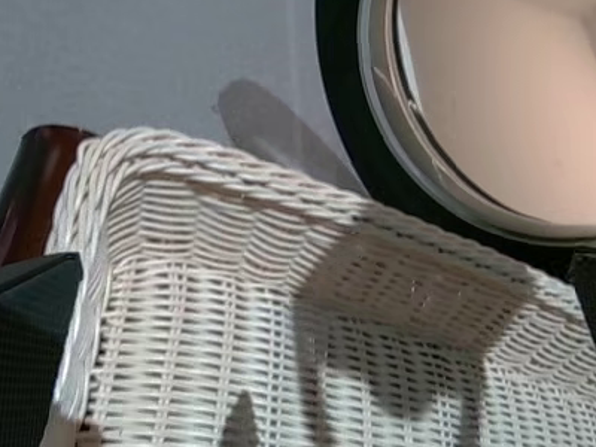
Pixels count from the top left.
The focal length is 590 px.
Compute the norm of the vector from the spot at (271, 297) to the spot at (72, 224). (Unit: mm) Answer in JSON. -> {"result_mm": 110}
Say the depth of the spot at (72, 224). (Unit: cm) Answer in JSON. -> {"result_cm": 17}
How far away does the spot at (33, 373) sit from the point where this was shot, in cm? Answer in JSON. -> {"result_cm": 9}
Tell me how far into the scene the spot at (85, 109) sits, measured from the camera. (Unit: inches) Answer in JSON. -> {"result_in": 26}
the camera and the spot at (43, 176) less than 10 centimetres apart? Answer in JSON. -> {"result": false}
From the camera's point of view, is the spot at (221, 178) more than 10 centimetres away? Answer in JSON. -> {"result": true}
